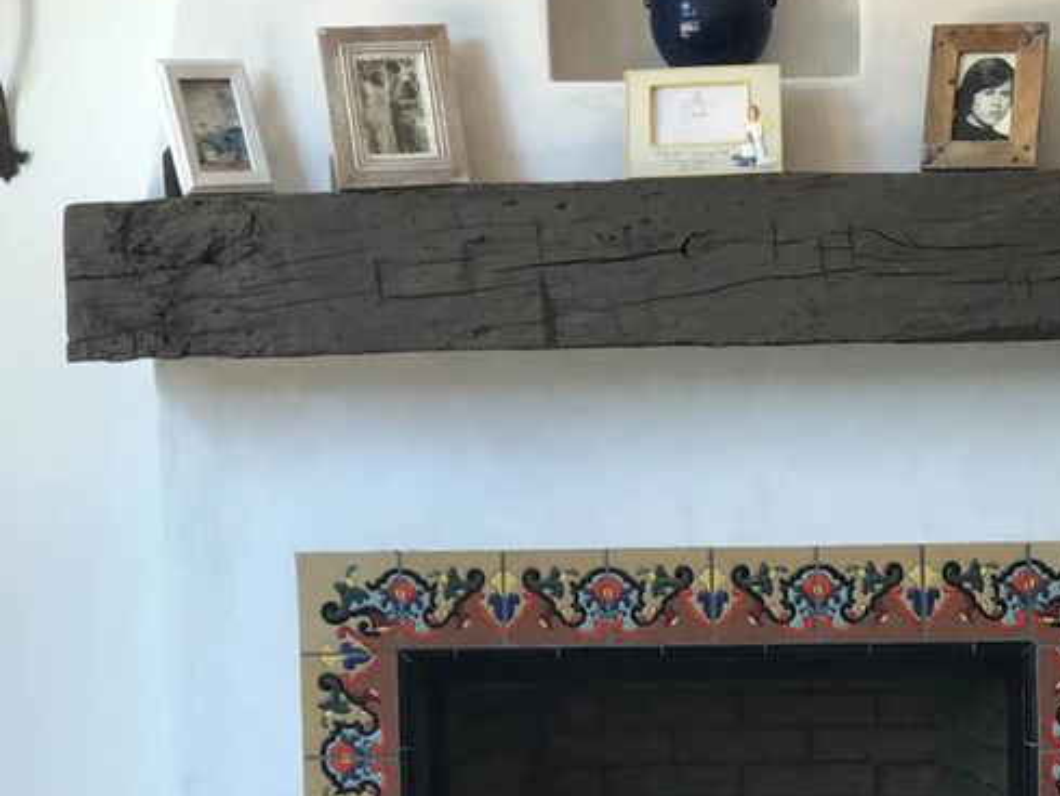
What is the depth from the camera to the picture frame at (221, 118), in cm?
303.5
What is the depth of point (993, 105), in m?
3.027
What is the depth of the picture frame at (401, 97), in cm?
303.3
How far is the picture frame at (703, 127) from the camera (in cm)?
302.7
